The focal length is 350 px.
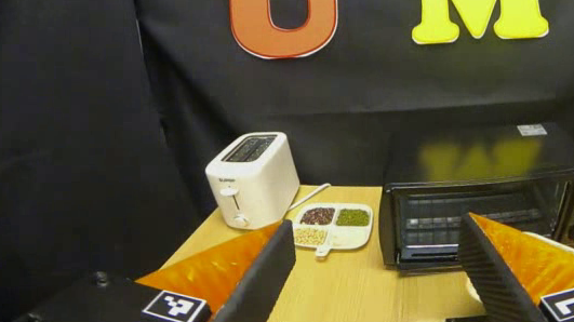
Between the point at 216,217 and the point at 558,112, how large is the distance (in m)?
0.840

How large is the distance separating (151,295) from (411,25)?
0.771m

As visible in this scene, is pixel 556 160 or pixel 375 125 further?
pixel 375 125

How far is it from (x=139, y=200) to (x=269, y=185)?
1.320 ft

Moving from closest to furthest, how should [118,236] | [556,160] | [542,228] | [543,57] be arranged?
[556,160], [542,228], [543,57], [118,236]

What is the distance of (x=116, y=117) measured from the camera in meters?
0.745

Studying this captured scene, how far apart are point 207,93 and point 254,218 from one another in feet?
1.253

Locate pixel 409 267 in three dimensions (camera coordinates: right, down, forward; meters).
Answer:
(0.175, 0.200, 0.501)

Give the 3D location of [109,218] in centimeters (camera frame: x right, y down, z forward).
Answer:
(-44.0, 18.6, 76.2)

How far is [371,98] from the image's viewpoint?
0.757 m

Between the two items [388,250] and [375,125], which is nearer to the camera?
[388,250]

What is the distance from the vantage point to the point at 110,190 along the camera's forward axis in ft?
2.494

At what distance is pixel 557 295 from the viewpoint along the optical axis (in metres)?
0.067

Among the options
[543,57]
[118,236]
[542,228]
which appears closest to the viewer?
[542,228]

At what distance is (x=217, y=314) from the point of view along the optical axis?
92 mm

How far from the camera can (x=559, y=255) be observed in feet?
0.302

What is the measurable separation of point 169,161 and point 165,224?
0.644 feet

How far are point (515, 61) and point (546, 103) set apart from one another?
0.145m

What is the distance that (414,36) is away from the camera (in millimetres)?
686

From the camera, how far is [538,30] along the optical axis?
584mm

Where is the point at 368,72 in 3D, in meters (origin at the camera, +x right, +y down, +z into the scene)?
(0.182, -0.225, 0.740)

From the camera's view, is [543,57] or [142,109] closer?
[543,57]

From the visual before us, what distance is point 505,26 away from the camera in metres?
0.609
